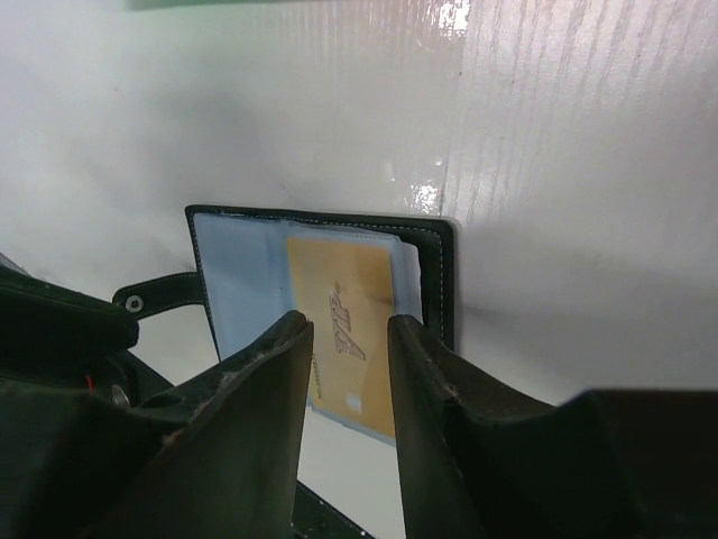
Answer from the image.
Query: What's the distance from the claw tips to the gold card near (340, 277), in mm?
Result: 33 mm
